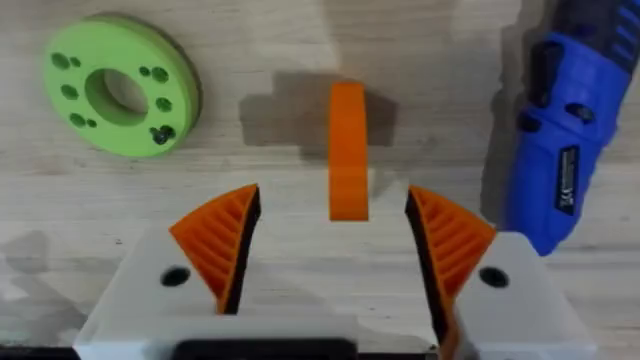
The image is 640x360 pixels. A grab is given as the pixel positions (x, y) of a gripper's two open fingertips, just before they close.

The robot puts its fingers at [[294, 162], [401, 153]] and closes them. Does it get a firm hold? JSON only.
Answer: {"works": true}

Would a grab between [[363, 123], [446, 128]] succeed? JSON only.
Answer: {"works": false, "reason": "misses"}

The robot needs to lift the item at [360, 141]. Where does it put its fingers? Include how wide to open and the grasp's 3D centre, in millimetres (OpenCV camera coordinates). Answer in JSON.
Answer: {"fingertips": [[309, 155], [385, 155]], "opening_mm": 41, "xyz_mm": [12, -10, 196]}

